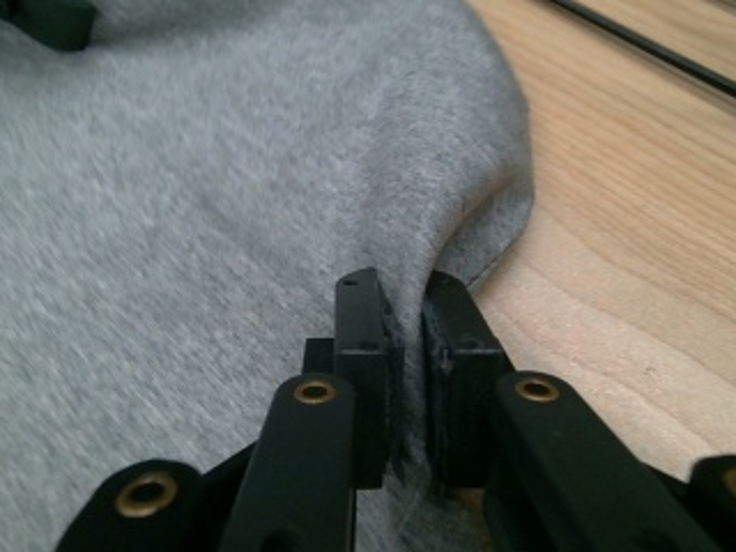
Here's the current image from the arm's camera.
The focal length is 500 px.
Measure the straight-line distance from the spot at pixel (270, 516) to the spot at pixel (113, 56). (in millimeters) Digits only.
164
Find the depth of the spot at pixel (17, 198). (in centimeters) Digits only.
13.2
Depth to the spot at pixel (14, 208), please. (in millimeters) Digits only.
129
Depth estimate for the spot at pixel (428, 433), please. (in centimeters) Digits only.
8.2
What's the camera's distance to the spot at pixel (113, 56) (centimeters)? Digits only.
16.0
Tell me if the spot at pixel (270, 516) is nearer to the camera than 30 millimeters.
nope
